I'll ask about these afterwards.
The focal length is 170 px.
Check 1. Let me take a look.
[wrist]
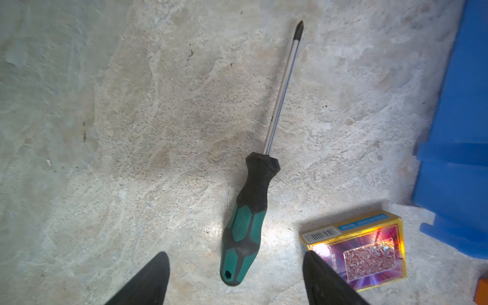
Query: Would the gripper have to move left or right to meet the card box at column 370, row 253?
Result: right
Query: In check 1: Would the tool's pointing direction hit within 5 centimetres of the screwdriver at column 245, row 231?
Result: Yes
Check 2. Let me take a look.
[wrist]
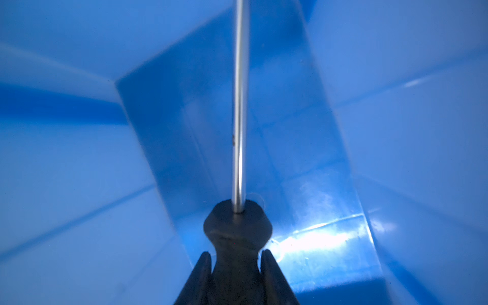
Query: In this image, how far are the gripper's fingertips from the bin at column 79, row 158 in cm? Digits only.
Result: 9.6
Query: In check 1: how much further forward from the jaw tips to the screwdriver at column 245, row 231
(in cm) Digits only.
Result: 3.4
